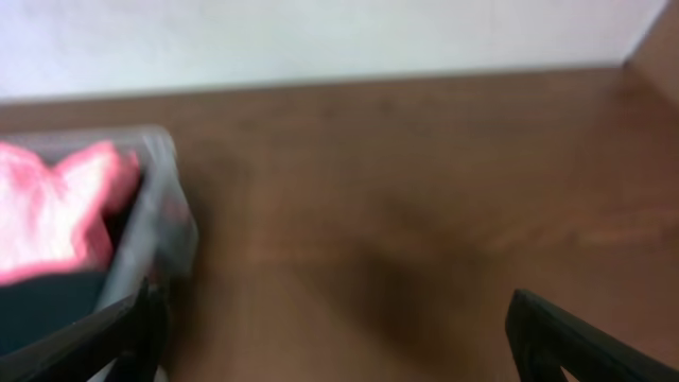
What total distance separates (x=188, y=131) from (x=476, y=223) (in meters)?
0.444

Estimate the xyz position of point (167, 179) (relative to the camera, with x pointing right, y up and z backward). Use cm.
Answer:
(-15.8, 0.9, -32.0)

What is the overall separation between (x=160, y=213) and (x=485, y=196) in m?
0.374

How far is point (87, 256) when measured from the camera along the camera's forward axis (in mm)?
265

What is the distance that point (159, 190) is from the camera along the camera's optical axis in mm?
300

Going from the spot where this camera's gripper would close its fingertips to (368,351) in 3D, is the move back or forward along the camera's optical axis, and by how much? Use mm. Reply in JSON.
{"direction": "forward", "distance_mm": 234}

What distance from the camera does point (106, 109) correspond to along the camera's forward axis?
58.7cm

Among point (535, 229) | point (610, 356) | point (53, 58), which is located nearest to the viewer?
point (610, 356)

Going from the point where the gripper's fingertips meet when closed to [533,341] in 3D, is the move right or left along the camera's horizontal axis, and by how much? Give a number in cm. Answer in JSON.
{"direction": "right", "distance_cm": 4.8}

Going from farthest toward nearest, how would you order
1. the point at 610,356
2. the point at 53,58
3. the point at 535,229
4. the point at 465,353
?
the point at 53,58
the point at 535,229
the point at 465,353
the point at 610,356

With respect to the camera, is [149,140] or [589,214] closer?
[149,140]

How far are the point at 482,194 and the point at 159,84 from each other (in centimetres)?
54.6

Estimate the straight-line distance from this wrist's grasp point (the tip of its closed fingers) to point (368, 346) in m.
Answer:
0.266

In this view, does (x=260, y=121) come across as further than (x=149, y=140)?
Yes

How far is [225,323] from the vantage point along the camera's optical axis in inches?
13.83

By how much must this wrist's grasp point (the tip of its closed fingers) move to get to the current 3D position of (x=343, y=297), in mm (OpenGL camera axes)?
(7, -79, -269)

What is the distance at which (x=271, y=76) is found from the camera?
59.5 centimetres

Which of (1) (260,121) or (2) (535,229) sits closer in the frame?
(2) (535,229)

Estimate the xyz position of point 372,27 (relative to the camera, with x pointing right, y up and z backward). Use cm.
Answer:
(5.8, 25.8, -54.4)

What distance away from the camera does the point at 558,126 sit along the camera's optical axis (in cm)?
51.9

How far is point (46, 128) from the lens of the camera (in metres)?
0.559

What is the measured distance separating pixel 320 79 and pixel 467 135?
26.7 centimetres

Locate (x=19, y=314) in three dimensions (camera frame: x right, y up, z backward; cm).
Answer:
(-22.5, -8.9, -24.3)

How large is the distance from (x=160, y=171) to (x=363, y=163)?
262mm

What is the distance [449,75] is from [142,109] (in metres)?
0.537

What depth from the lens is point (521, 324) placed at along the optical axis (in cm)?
8.9

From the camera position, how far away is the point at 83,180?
298 millimetres
